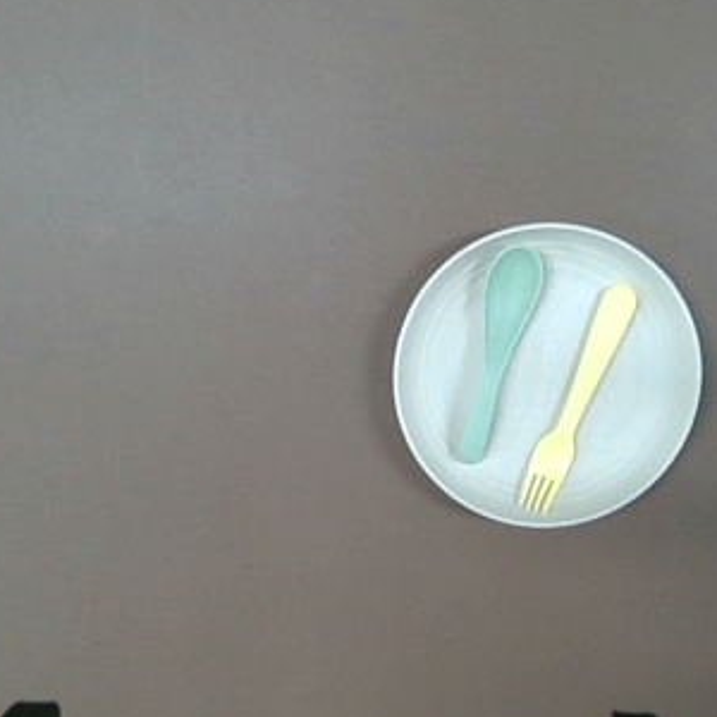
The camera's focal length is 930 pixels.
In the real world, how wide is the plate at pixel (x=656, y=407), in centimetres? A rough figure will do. Maybe 20 centimetres.
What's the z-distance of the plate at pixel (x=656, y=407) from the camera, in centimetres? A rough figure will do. 62 centimetres.
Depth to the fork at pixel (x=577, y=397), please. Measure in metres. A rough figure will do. About 0.62 metres.
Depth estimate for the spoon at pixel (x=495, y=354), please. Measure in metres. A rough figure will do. I'd estimate 0.61 metres.
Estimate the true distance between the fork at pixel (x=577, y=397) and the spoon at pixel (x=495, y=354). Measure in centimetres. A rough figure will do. About 6 centimetres, straight-line.
